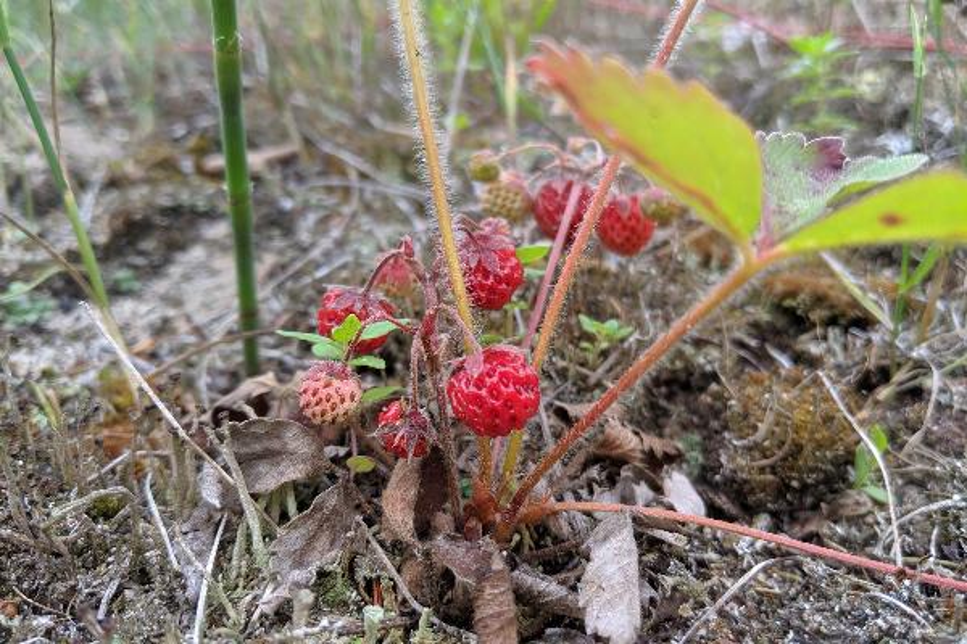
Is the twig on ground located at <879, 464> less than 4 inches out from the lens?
nope

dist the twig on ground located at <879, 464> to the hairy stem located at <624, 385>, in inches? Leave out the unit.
2.3

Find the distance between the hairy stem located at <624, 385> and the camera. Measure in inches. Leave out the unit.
8.0

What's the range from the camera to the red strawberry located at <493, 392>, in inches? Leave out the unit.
7.7

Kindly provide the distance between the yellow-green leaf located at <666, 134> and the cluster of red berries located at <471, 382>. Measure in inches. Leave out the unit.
2.0

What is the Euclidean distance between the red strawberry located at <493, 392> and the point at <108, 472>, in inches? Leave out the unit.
3.0

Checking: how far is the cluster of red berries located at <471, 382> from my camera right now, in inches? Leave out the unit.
7.8

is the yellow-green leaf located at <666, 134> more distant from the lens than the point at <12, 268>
nope

